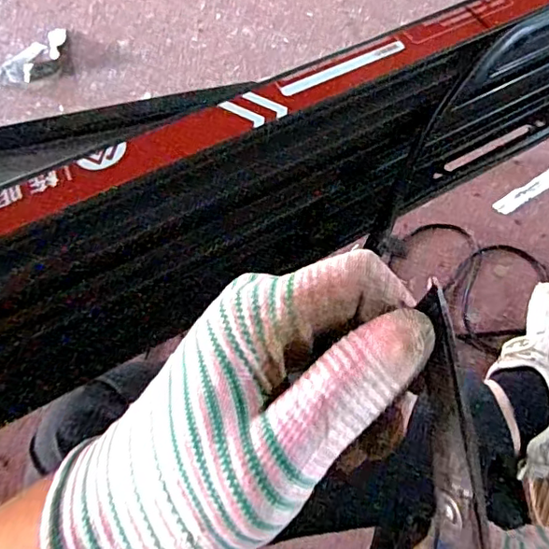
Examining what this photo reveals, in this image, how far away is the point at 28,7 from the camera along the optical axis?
204.3 cm

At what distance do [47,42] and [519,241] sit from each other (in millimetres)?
1634

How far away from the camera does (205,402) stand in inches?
7.23

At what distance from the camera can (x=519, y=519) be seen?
54.2cm

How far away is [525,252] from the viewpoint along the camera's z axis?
124.0cm

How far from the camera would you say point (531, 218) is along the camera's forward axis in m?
1.29

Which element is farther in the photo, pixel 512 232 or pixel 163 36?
pixel 163 36

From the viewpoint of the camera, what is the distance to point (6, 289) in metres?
0.25

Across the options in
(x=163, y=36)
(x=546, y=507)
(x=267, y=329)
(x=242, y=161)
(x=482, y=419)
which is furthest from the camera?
(x=163, y=36)

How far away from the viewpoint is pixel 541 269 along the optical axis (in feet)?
4.00

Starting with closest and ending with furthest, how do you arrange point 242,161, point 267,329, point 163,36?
point 267,329
point 242,161
point 163,36

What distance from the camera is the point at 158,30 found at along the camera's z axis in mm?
1838

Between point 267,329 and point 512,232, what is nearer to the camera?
point 267,329

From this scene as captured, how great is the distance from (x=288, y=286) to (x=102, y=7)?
209.4 centimetres

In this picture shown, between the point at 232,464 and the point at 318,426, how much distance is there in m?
0.03

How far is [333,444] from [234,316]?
0.05 m

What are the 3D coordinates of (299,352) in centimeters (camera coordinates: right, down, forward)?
(1.0, 2.3, 19.1)

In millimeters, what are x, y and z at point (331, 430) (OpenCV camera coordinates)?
(19, 43, 172)

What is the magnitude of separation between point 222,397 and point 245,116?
0.432ft

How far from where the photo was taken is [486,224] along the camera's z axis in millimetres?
1285

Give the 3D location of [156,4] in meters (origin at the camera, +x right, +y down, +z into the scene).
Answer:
(-0.429, -0.998, 1.914)

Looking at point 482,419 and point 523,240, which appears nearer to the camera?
point 482,419

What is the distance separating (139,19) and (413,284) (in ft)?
4.49
